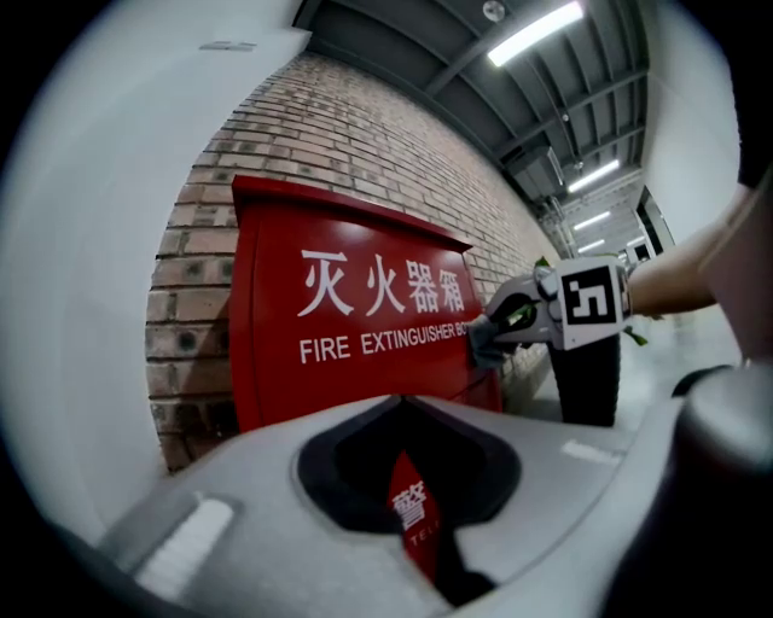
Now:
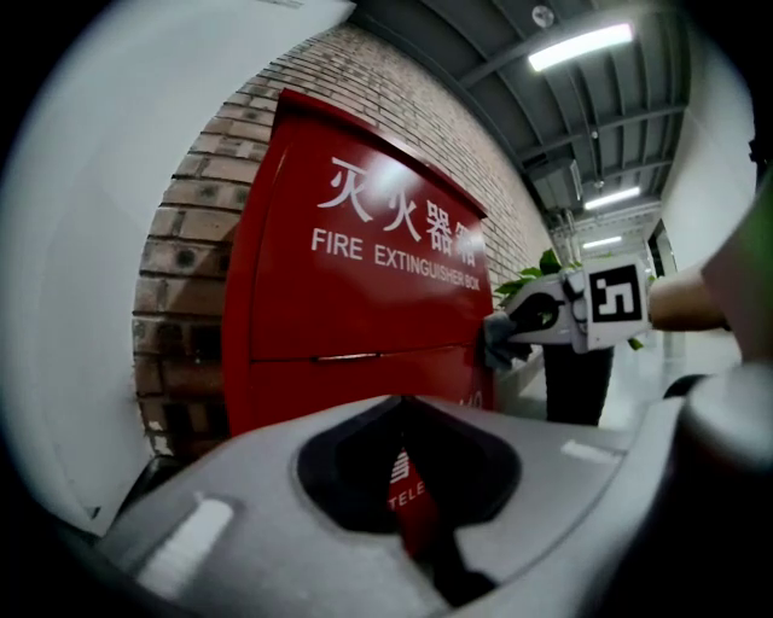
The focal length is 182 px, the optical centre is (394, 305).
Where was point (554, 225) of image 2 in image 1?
[542, 213]
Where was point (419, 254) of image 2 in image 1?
[406, 325]
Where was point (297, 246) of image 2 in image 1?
[289, 361]
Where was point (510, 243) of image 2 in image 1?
[501, 246]
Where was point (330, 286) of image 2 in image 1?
[326, 390]
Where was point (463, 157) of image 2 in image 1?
[441, 171]
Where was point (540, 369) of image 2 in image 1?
[549, 369]
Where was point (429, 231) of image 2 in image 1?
[412, 295]
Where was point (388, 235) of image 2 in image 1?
[372, 320]
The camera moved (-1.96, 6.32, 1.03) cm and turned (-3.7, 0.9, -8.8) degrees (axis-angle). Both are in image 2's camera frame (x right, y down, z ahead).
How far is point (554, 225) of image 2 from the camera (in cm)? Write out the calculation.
Same point in image 1: (542, 213)
Lens distortion: too large to triangulate
Estimated depth ≈ 299.4 cm
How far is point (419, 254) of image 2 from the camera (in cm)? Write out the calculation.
Same point in image 1: (406, 325)
Lens distortion: small
With the camera's turn undone = (406, 325) rotated by (3.7, -0.9, 8.8) degrees = (401, 315)
Disparity in y = 315 - 254 = 61 px
Pixels from centre = 315 - 305 = 10 px
Depth = (focal length × move down - pixels from centre × move ahead) / disparity = (182 × 6.32 - 10 × 1.03) / 61 = (1150.24 - 10.3) / 61 = 1139.94 / 61 = 18.7 cm
